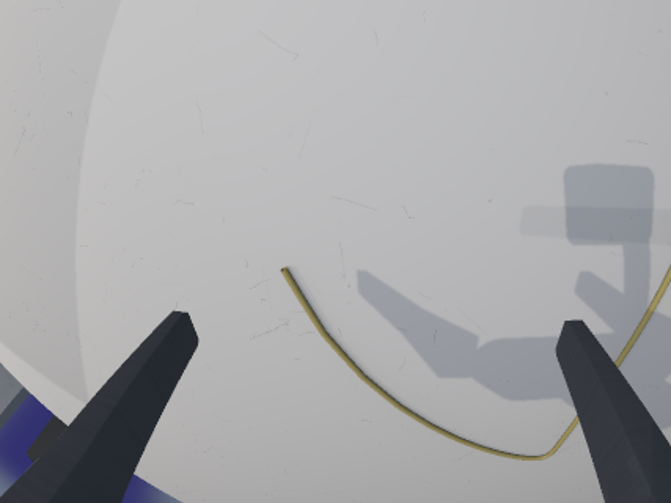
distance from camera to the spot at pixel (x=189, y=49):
14.7 cm
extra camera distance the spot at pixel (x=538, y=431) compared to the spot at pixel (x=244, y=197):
4.2 cm
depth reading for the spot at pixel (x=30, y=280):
28.9 cm
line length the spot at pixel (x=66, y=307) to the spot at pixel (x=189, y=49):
26.9 cm
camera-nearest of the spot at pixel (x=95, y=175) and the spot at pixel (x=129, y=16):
the spot at pixel (x=129, y=16)
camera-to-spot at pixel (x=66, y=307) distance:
28.5 cm
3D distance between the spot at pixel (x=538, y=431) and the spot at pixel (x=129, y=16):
36.0 cm
